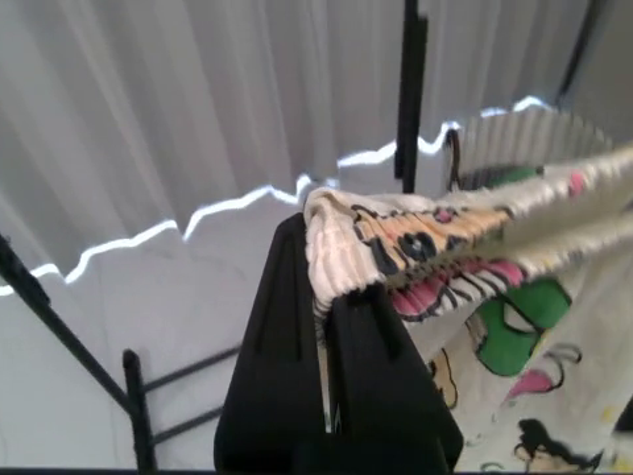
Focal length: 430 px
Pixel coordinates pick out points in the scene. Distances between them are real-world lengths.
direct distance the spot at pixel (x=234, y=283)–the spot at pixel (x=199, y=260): 16 cm.
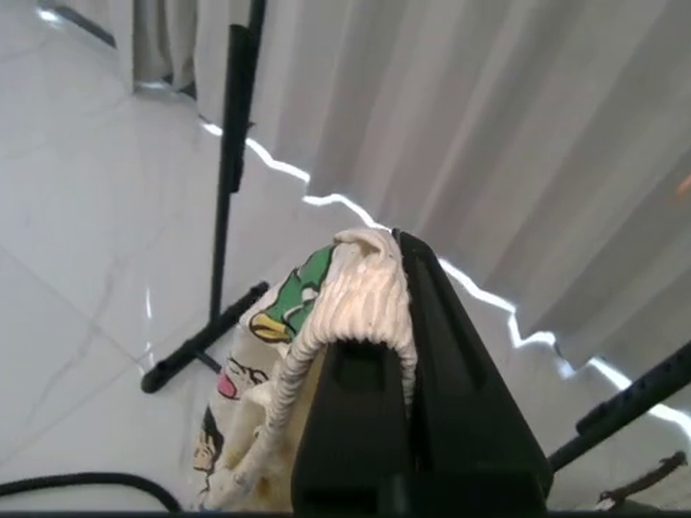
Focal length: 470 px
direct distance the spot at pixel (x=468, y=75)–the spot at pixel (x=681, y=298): 76 cm.
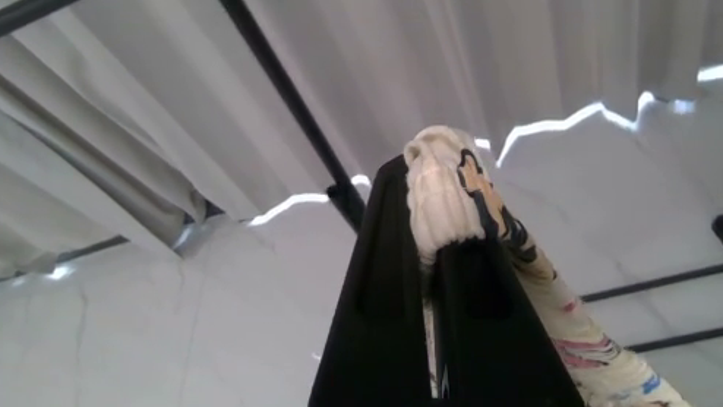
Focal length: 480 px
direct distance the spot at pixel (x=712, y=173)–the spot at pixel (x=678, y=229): 20 cm.
